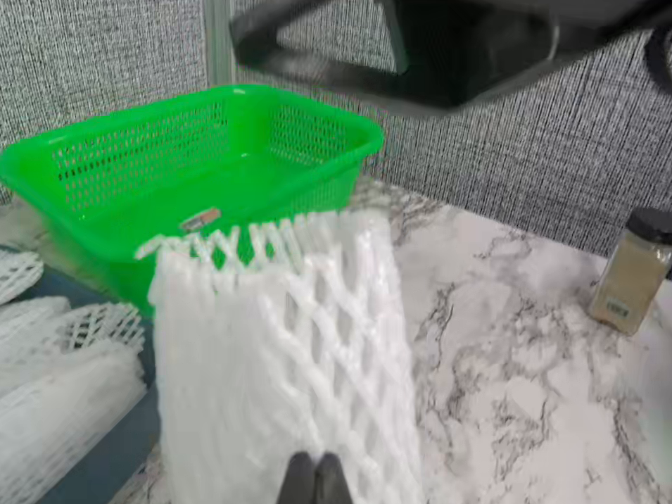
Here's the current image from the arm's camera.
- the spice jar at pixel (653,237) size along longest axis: 107 mm.
